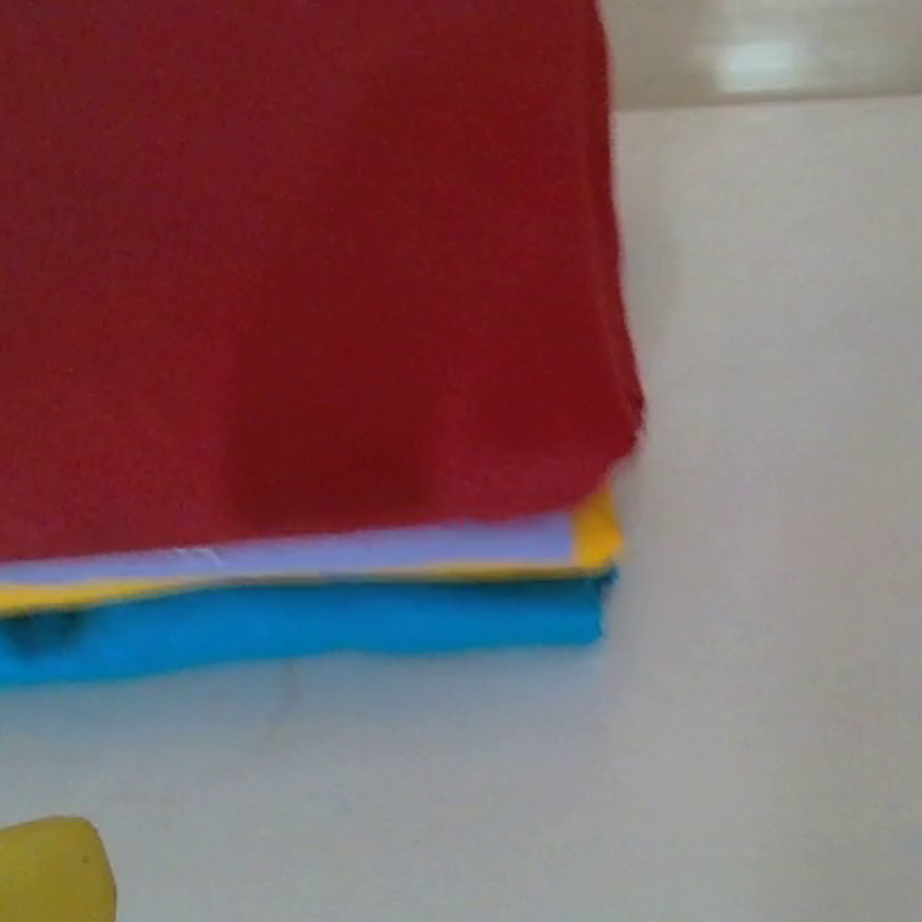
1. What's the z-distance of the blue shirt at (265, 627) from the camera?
0.209 m
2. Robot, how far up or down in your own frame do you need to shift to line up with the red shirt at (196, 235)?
up 0.047 m
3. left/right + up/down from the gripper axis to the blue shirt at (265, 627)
left 0.066 m, down 0.039 m
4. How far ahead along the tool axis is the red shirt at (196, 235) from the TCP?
0.120 m
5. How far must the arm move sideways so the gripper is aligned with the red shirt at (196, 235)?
left 0.072 m
